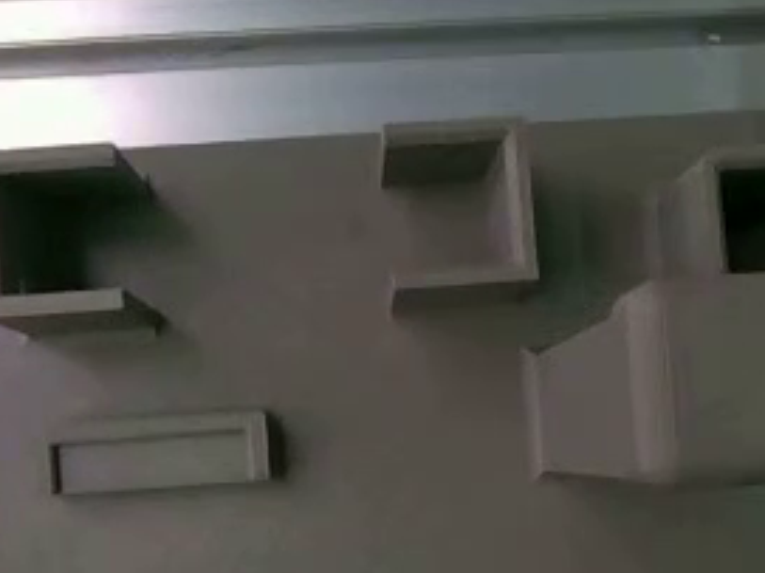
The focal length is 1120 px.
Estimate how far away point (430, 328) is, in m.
0.288
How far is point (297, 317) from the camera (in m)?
0.288
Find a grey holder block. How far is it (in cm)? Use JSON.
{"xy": [704, 385], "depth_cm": 15.1}
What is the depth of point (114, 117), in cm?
29.6
